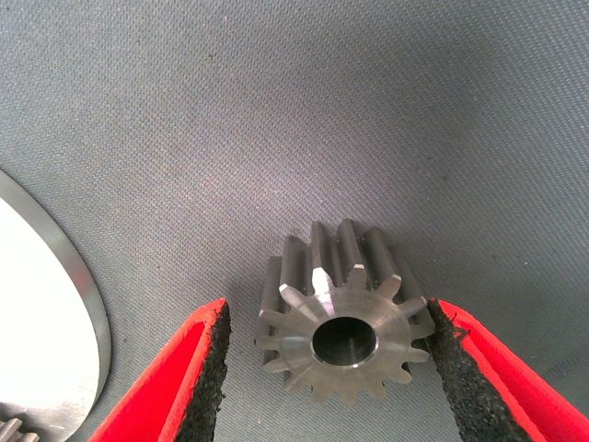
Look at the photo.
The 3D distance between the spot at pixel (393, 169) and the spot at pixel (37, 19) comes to 8.6 cm.
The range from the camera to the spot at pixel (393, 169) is 8.9 cm.
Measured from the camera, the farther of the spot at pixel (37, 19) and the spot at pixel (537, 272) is the spot at pixel (537, 272).
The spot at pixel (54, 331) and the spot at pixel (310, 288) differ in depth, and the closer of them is the spot at pixel (310, 288).
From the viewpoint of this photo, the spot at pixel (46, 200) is 9.3 cm away.
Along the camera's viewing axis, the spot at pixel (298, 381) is 8.7 cm out.
